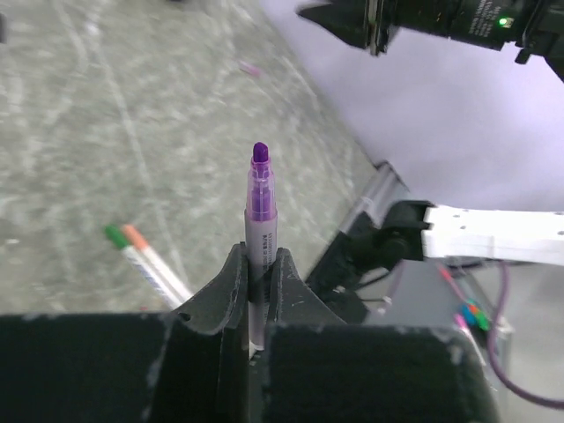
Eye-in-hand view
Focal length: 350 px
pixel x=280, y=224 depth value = 51.5 cm
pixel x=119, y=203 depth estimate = 37.6 cm
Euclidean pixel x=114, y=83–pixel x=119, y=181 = 13.1 cm
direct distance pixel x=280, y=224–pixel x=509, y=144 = 47.0 cm
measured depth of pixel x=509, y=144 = 64.0 cm
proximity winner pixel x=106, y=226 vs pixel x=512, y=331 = pixel x=106, y=226
